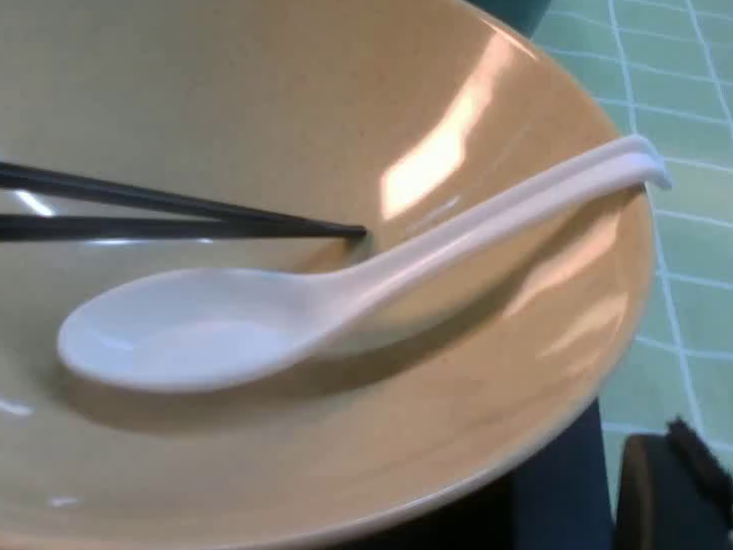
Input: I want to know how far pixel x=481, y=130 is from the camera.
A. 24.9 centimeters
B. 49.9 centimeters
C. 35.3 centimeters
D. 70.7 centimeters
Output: A. 24.9 centimeters
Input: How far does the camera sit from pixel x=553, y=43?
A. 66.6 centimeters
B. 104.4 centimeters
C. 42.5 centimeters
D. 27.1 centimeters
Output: C. 42.5 centimeters
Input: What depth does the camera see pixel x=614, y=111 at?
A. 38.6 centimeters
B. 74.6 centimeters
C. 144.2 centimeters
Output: A. 38.6 centimeters
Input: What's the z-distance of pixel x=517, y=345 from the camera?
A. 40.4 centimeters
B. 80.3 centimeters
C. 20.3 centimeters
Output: C. 20.3 centimeters
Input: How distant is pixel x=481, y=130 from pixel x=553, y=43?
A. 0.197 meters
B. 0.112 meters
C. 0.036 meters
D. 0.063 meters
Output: A. 0.197 meters
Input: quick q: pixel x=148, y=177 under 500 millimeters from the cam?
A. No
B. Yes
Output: B. Yes
